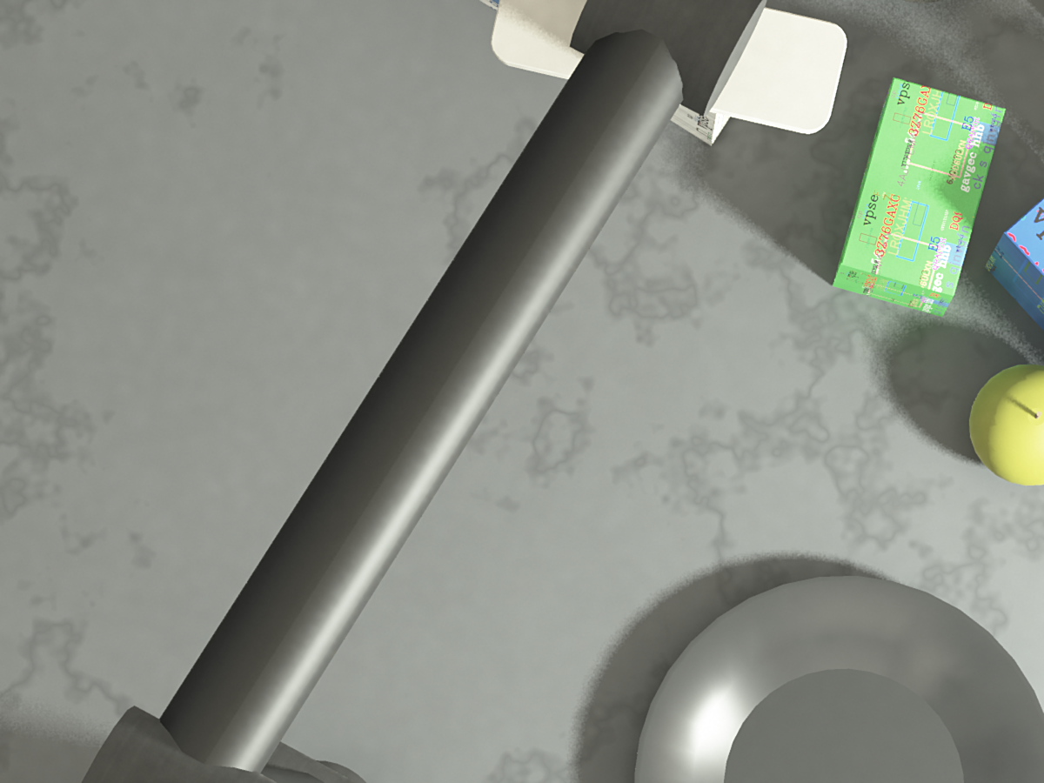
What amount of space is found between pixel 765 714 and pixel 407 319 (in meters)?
0.28

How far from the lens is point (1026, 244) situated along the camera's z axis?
2.07m

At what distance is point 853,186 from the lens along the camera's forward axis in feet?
7.14

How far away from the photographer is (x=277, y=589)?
4.762 ft

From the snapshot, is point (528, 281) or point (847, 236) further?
point (847, 236)

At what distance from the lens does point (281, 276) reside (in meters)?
2.17

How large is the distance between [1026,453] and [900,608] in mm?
104

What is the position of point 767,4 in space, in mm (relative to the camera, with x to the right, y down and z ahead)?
(131, -206, 2190)

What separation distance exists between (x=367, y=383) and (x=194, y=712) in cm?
73.5

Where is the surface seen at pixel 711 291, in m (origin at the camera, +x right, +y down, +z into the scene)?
(0.100, -0.053, 2.167)

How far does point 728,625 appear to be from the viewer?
2119mm

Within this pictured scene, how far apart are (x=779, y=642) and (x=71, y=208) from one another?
0.44m

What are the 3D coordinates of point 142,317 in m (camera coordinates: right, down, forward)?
(-0.201, -0.039, 2.168)

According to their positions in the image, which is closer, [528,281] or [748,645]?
[528,281]

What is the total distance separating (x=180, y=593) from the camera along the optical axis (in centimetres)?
214.6

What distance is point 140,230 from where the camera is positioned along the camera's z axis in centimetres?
217.5

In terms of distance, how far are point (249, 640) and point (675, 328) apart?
0.75 meters

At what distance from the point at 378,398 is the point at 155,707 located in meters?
0.69

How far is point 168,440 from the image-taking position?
2158 millimetres

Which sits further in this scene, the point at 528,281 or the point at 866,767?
the point at 866,767

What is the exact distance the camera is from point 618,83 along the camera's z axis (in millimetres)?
1520
